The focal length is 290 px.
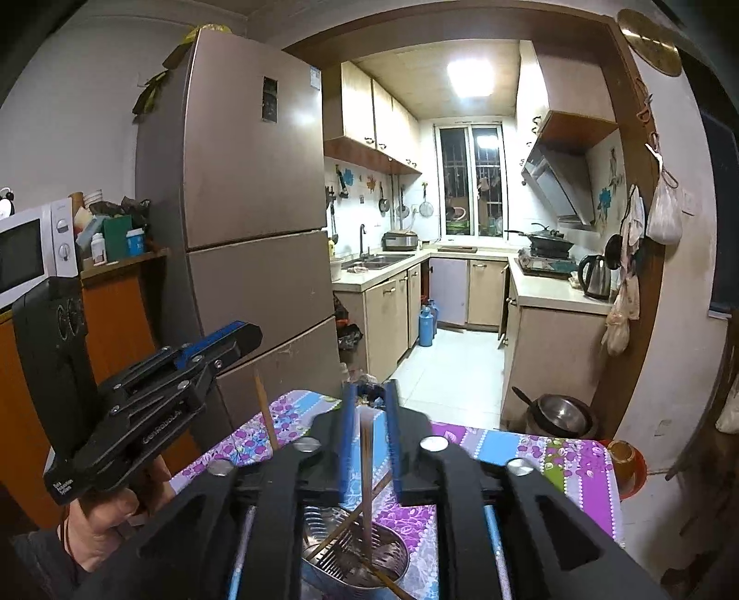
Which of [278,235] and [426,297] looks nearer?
[278,235]

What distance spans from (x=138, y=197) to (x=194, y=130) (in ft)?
1.762

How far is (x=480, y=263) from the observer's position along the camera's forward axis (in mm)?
2504

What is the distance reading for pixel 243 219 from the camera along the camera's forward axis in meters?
0.702

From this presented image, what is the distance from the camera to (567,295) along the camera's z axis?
112.2cm

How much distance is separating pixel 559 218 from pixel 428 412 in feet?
6.094

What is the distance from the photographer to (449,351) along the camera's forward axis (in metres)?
2.413

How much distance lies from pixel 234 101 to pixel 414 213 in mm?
2668

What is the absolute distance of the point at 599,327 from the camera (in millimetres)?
990

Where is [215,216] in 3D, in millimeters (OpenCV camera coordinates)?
(-393, -253, 626)

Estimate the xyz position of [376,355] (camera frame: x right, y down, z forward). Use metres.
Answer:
(0.050, 0.251, 1.737)

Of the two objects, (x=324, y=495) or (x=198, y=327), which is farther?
(x=198, y=327)

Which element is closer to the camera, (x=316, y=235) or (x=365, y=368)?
(x=316, y=235)

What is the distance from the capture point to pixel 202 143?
536mm

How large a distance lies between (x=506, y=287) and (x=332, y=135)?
6.065ft

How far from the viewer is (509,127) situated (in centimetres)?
227.5

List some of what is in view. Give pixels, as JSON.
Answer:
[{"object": "holder", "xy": [365, 554]}, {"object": "chopstick", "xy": [366, 471]}]

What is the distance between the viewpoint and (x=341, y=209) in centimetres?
218.9
